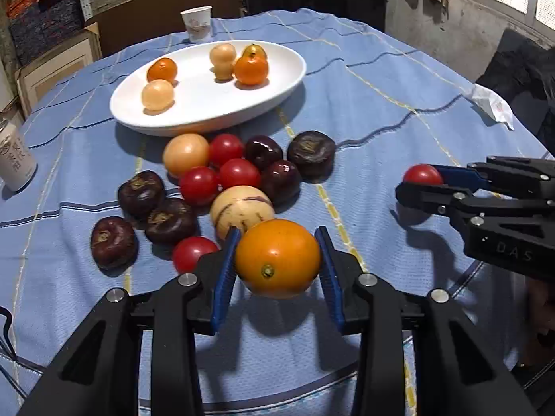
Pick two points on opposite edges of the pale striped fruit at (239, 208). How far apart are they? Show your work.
Actual span: about 3.8 cm
Endpoints: (212, 223), (266, 195)
Span in pixels = sqrt((266 - 212)^2 + (223 - 195)^2) = 61 px
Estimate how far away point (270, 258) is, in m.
0.088
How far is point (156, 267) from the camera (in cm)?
14.8
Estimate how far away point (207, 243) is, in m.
0.137
